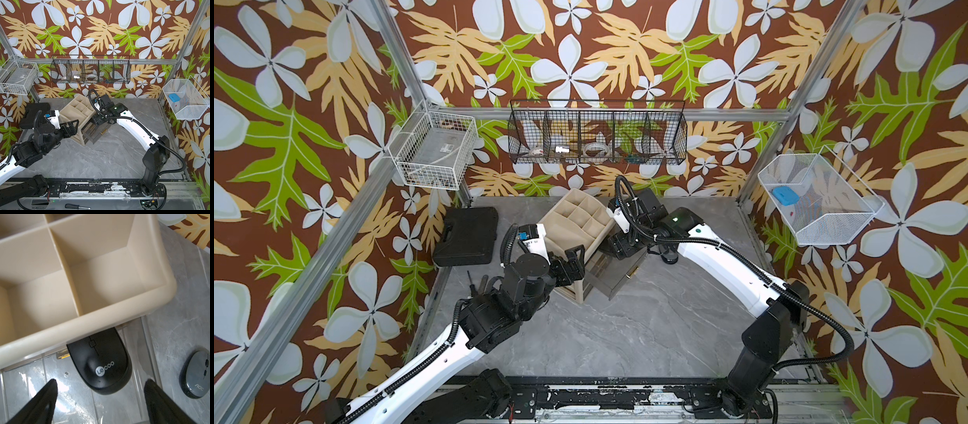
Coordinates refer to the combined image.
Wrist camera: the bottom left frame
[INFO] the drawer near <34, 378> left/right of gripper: Left.
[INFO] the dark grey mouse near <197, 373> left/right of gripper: Right.
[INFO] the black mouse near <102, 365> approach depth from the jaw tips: 2.5cm.
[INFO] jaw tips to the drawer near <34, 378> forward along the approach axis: 14.6cm.
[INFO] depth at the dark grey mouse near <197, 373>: 26.7cm.
